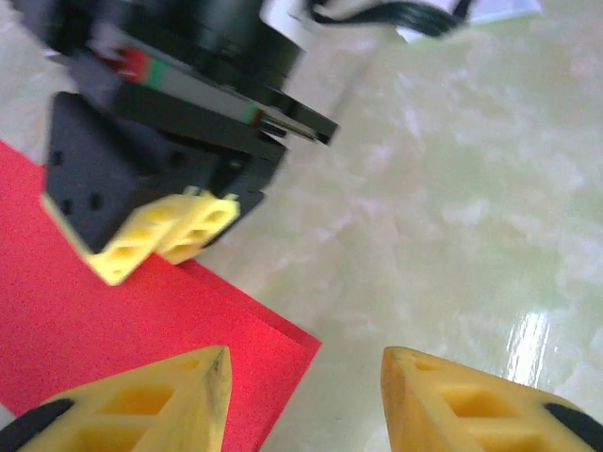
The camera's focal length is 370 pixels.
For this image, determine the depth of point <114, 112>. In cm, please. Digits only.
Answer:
8.3
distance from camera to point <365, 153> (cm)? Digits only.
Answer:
21.3
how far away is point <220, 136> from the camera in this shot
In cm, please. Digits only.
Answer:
10.9
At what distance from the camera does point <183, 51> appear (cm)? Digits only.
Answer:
9.1
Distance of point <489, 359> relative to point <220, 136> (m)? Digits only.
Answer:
0.148
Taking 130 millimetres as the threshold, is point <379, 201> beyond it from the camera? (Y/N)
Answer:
Y
